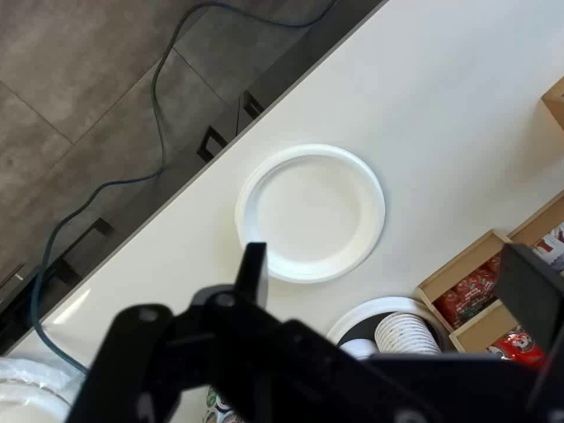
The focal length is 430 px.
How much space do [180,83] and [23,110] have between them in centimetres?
47.4

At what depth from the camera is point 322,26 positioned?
1.286m

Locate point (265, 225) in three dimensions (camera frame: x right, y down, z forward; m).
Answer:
(-0.024, 0.022, 0.649)

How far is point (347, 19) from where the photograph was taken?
124.7 cm

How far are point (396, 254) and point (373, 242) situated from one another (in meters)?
0.058

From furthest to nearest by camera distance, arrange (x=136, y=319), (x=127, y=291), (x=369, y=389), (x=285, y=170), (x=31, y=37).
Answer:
(x=31, y=37) > (x=127, y=291) > (x=285, y=170) > (x=136, y=319) > (x=369, y=389)

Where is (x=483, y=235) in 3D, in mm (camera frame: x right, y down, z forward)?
(329, 40, 690)

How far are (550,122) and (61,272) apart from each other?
1371 mm

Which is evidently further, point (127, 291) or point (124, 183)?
point (124, 183)

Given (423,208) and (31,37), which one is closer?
(423,208)

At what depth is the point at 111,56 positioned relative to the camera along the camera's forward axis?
4.257ft

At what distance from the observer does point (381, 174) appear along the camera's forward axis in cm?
63.8

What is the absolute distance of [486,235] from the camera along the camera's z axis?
68.7 cm

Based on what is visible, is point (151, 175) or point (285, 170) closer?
point (285, 170)

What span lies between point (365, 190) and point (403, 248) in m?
0.130

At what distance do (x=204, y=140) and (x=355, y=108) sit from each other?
0.869 m

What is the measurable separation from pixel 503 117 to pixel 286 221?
35.4 centimetres

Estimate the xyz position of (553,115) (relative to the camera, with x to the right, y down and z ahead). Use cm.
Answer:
(40.3, -14.2, 62.2)

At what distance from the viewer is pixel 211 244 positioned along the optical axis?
659 millimetres

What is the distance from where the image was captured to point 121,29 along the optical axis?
127.3 cm

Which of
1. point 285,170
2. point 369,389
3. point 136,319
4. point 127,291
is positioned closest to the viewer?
point 369,389

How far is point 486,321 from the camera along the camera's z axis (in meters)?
0.577

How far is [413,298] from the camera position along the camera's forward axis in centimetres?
72.3
